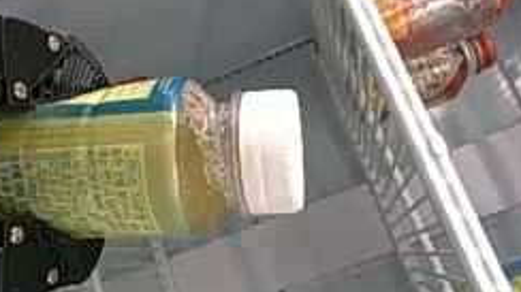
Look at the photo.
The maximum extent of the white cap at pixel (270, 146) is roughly 3.9 centimetres.
